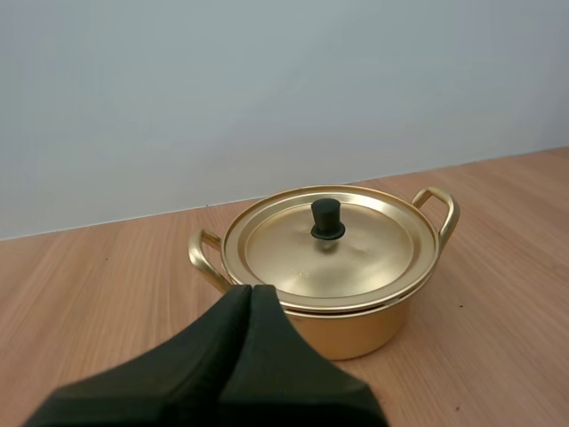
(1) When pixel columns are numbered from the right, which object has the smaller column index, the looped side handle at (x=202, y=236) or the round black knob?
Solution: the round black knob
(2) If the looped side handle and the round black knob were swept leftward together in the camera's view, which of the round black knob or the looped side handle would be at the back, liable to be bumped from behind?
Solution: the round black knob
